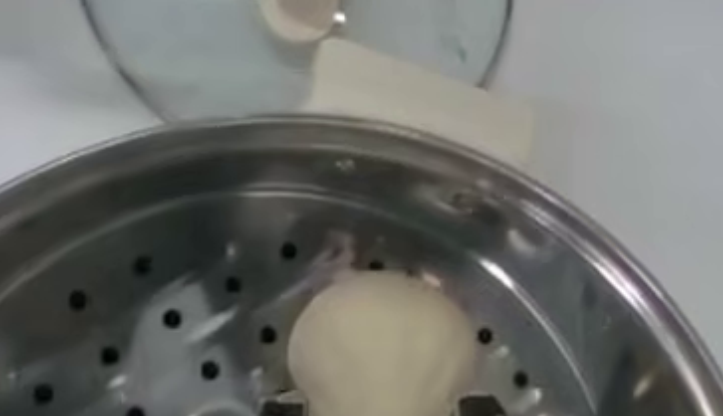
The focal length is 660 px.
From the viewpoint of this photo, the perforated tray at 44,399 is 219 mm away.
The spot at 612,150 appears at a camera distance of 419 mm.
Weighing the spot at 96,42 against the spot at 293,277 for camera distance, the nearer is the spot at 293,277.
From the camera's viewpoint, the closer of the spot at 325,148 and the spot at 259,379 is the spot at 325,148.
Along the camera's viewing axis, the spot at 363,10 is 421 mm out.
